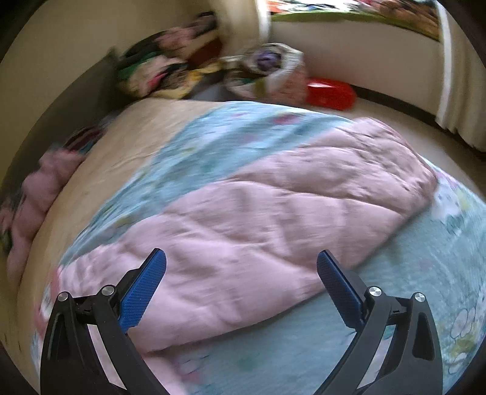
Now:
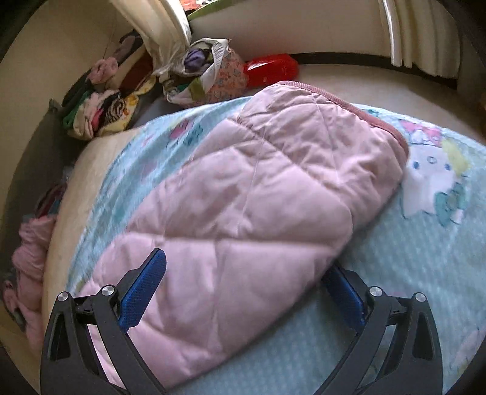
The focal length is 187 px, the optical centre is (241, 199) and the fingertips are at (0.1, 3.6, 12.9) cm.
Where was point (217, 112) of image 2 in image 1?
[323, 119]
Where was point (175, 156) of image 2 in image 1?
[285, 138]
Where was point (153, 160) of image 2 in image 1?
[254, 134]
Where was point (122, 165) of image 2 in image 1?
[206, 128]
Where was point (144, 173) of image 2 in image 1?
[242, 141]
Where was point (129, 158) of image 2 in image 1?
[215, 124]
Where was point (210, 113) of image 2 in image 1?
[317, 118]
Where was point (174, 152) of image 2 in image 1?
[283, 135]
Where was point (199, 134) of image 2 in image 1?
[310, 130]
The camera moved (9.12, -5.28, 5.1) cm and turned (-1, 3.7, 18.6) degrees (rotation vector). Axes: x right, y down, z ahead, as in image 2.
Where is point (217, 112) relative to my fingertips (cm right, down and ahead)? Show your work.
In image 1: (323, 119)
Lens distortion: too large to triangulate
Depth by eye ≈ 17.9 cm
Right of the camera ≈ -2.5 cm
Down from the camera ≈ -9.1 cm
From the fingertips = (right, down, depth) - fingertips = (-2.5, -9.1, 17.9) - (0.1, 3.6, 12.9) = (-2.6, -12.7, 5.0) cm
Between the fingers? no
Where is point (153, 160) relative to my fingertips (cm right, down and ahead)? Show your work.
In image 1: (254, 134)
Lens distortion: too large to triangulate
Depth by eye ≈ 20.8 cm
Right of the camera ≈ -10.9 cm
Down from the camera ≈ -4.7 cm
From the fingertips = (right, down, depth) - fingertips = (-10.9, -4.7, 20.8) - (0.1, 3.6, 12.9) = (-11.0, -8.3, 7.9) cm
Between the fingers? no
